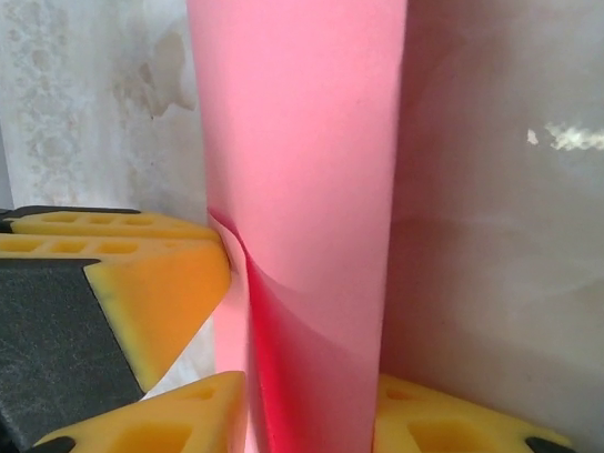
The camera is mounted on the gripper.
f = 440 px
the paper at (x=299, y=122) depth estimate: 8.5 cm.
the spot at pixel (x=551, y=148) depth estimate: 6.1 cm.
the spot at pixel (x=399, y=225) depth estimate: 8.4 cm.
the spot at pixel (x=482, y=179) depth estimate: 7.0 cm.
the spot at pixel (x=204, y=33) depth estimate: 11.6 cm.
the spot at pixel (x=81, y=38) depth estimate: 21.9 cm.
